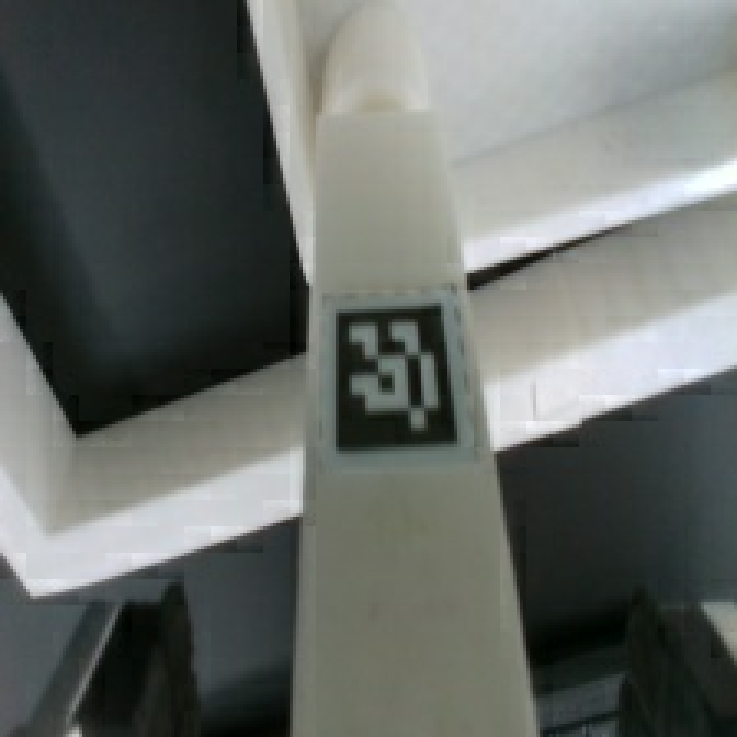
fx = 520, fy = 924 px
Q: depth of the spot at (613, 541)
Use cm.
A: The spot at (613, 541) sits about 26.6 cm away.
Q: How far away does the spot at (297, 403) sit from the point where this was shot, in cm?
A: 20.1 cm or so.
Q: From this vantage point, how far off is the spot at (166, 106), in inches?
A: About 6.6 in.
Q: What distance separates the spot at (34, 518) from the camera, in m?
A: It's roughly 0.201 m from the lens.
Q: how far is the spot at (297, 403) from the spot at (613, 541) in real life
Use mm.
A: Close to 170 mm.
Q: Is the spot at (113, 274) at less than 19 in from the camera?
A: yes
